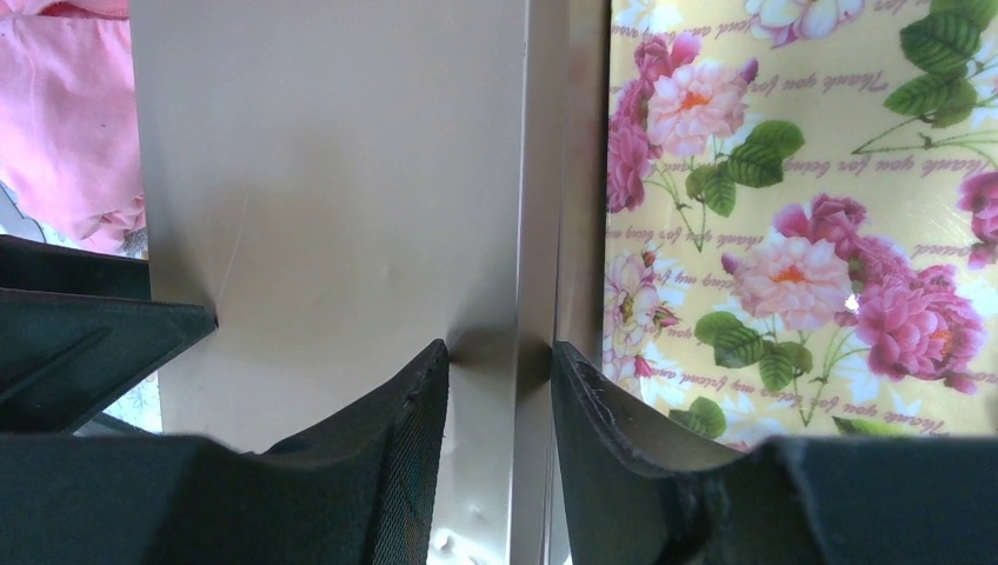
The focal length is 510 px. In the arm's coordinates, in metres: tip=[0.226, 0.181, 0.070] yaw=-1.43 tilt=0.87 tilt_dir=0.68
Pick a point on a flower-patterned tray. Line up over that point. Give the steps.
Flower-patterned tray: at (802, 293)
Spot straight below the gripper: (501, 350)
Offset right in the image ~ 0.074 m
Offset up in the image ~ 0.014 m
Image right, in the arm's axes = (cos(yaw), sin(yaw)) = (cos(-1.43), sin(-1.43)) = (0.140, -0.990)
Image up, in the arm's axes = (-sin(yaw), cos(yaw)) = (0.990, 0.140)
Move = offset right * image right + offset up * image up = 0.074 * (0.140, -0.990) + 0.014 * (0.990, 0.140) = (0.024, -0.071) m
New position = tip + move = (0.226, 0.181) + (0.024, -0.071) = (0.250, 0.110) m
Length of the move = sqrt(0.024**2 + (-0.071)**2) = 0.075 m
Lined up to begin with (within 0.02 m)? 0.075 >= 0.02, so no
